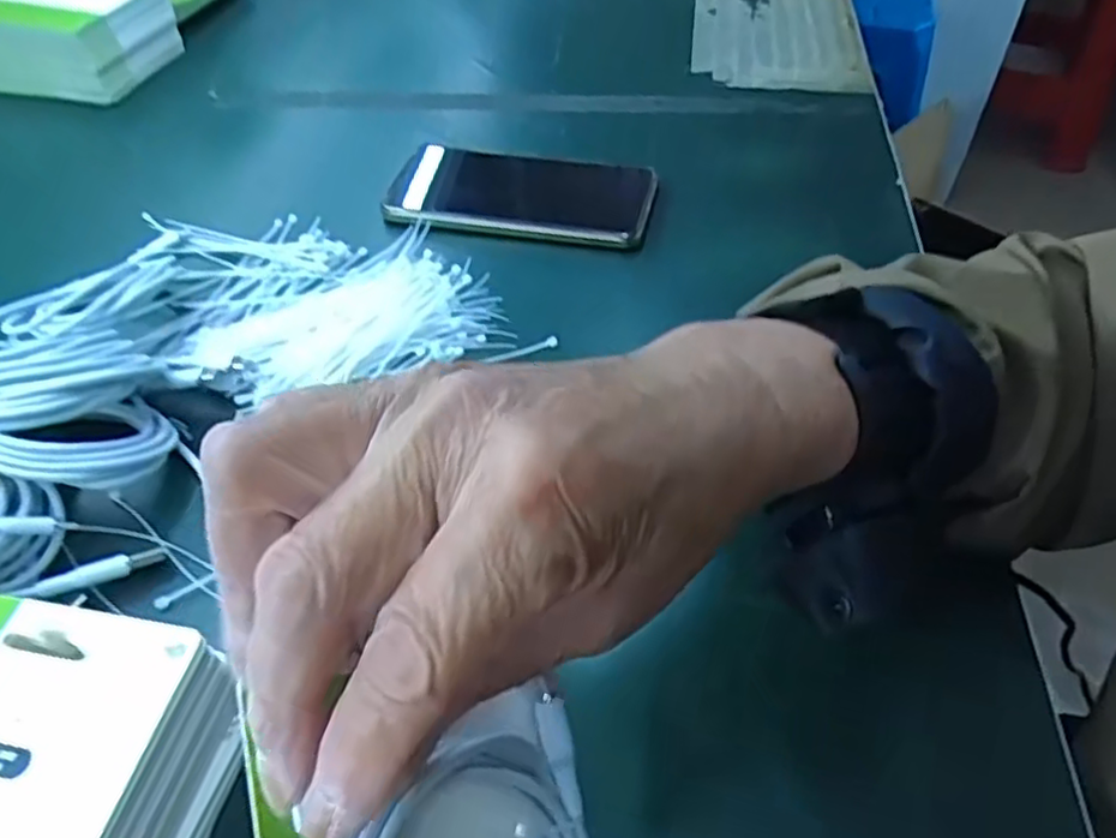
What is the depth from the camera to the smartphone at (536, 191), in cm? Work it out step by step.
Opposite edges: (391, 182), (651, 212)
True span parallel to the image plane ≈ 16.7 cm
Apparent span = √((651 − 391)² + (212 − 182)²) = 262 px
Focal length ≈ 790 px
Depth = focal length × true span / apparent span = 790 × 16.7 / 262 = 50.4 cm
